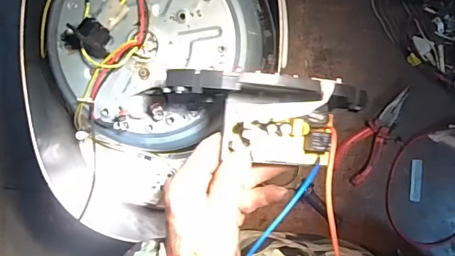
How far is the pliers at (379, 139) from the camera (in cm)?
53.4
